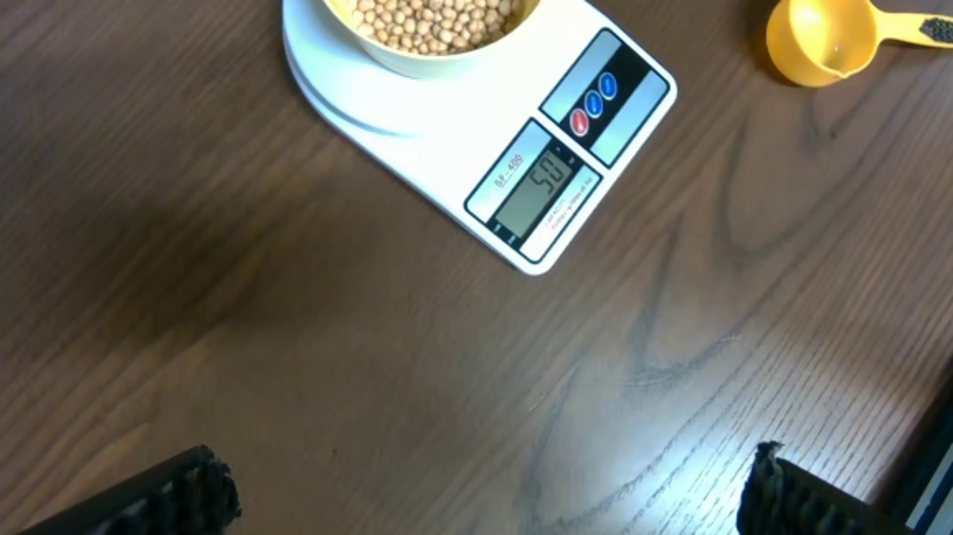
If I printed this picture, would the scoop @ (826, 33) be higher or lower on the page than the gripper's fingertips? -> The scoop @ (826, 33) is higher in the picture.
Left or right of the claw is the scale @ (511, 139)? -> I'm going with right.
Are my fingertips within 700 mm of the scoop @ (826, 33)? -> yes
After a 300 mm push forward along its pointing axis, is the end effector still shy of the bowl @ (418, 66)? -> no
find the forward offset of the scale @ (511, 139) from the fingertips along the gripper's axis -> About 0.245 m.
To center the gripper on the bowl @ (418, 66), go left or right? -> Left, that's it.
